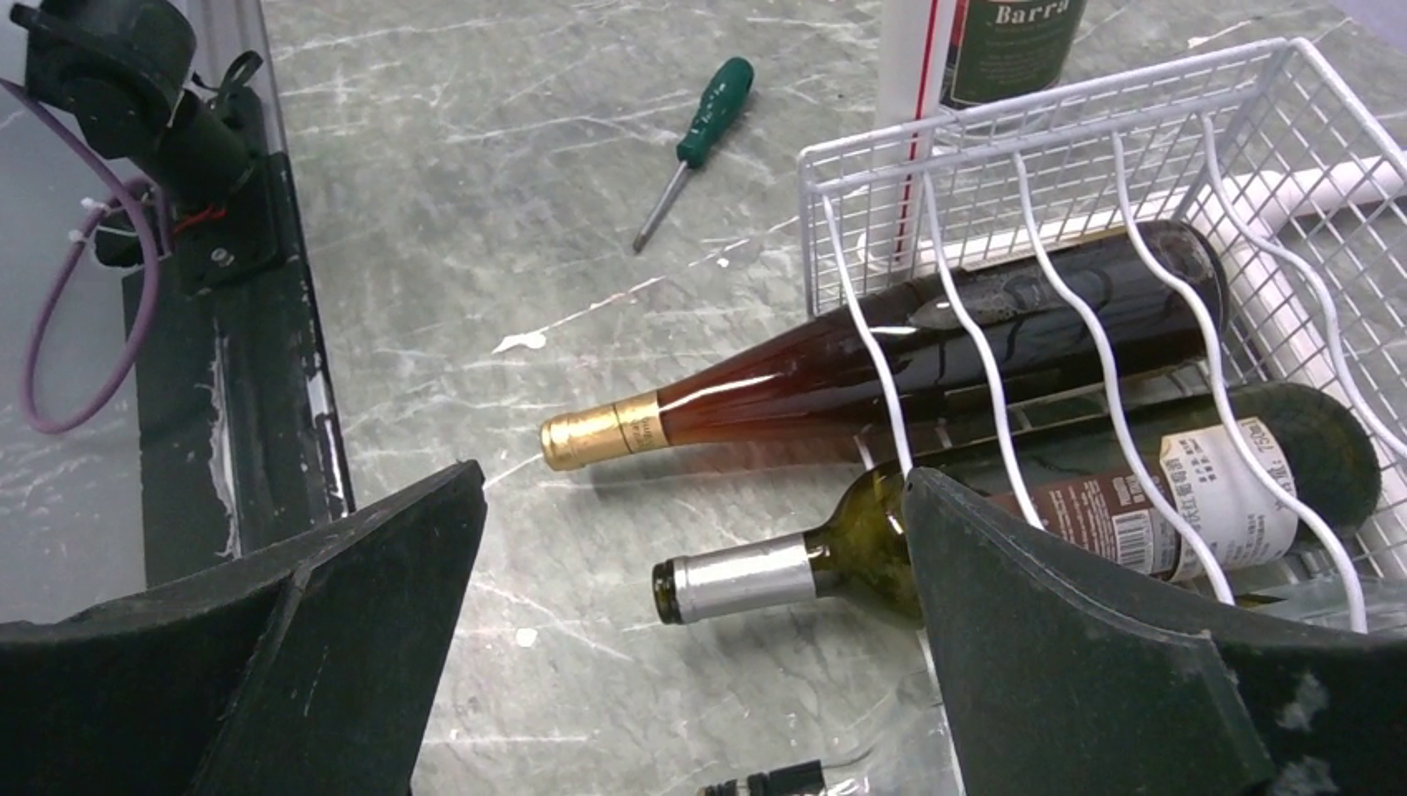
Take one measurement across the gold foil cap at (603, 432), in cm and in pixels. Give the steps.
Physical size ~ 6.1 cm
Edge pixels: (543, 447), (659, 419)
Size in the image = sqrt((659 - 543)**2 + (447 - 419)**2) = 119 px
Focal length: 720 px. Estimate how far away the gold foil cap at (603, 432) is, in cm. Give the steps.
Depth = focal length * physical size / size in the image = 720 * 6.1 / 119 = 36.9 cm
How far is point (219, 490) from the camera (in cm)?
42.0
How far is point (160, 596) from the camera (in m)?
0.083
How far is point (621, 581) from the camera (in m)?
0.369
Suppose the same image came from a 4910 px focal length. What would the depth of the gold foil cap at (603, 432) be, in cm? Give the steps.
Depth = focal length * physical size / size in the image = 4910 * 6.1 / 119 = 251.7 cm
